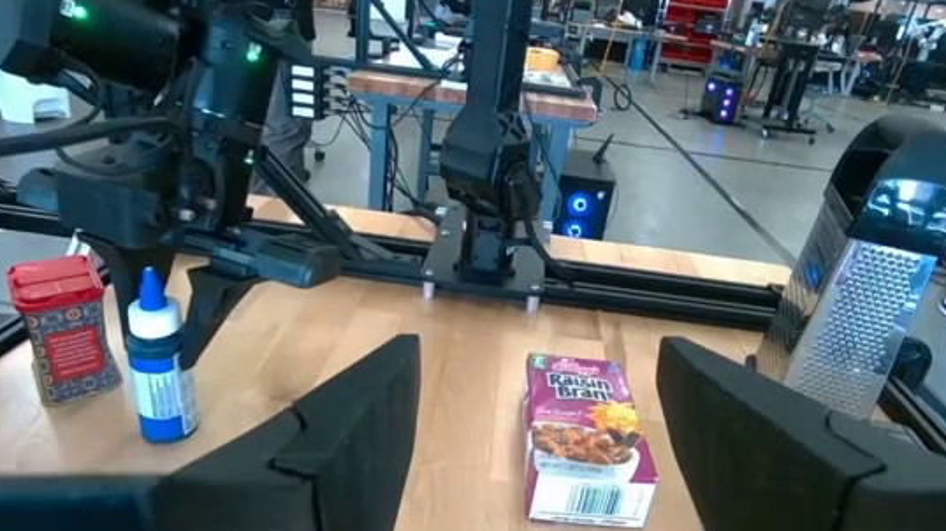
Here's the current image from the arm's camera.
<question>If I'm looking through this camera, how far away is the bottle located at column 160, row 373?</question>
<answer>348 mm.</answer>
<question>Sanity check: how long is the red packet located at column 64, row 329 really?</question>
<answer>99 mm.</answer>
